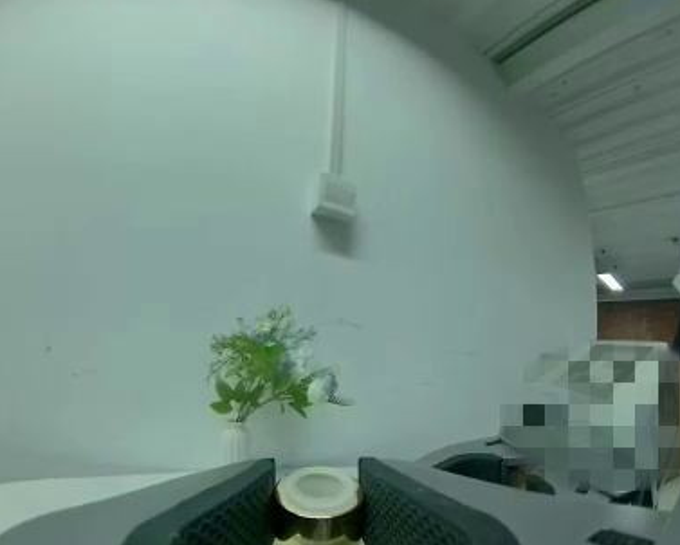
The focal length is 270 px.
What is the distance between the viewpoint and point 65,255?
0.37m

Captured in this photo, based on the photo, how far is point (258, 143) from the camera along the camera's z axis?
59.0 cm

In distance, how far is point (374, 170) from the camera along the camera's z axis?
72.7cm

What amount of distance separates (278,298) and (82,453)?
49.8 centimetres

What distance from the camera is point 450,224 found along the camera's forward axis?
0.83 metres

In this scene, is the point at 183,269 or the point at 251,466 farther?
the point at 183,269

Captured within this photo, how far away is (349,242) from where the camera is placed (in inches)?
25.47

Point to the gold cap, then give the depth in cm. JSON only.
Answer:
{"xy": [318, 517], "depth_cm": 6.9}

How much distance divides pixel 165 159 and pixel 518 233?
1.21m

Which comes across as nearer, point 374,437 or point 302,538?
point 302,538

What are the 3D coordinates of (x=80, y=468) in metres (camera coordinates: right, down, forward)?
(-0.481, 0.336, 0.286)

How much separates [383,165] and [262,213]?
1.229 feet

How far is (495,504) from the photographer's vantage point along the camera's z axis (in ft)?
0.17

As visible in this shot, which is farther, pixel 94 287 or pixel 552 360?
pixel 552 360

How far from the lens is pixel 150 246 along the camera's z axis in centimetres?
44.8

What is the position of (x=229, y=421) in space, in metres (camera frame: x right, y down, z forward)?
(-0.189, 0.251, 0.396)

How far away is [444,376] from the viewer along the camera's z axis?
721mm

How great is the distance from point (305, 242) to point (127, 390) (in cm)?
46.3
